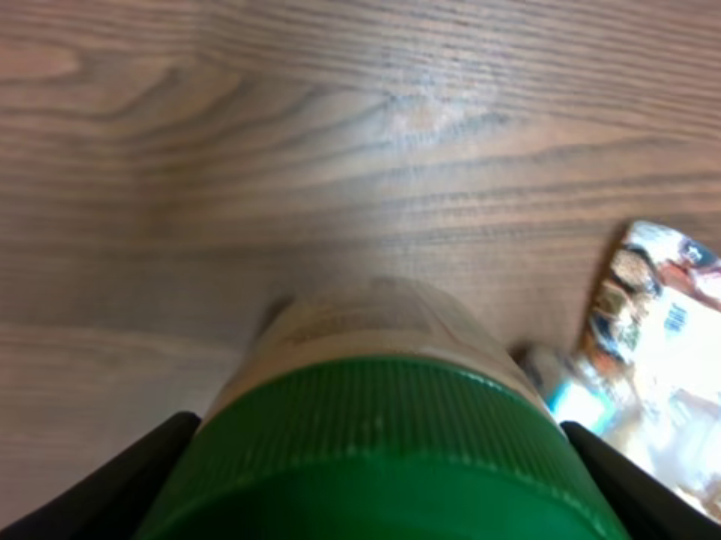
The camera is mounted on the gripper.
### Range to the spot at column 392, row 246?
23.5 centimeters.

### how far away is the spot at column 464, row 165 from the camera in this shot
22.8 centimeters.

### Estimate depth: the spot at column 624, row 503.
6.1 centimeters.

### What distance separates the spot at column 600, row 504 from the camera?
6.1 centimeters.

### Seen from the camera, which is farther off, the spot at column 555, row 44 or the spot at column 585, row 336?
The spot at column 585, row 336.

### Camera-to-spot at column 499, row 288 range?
24.5 centimeters.

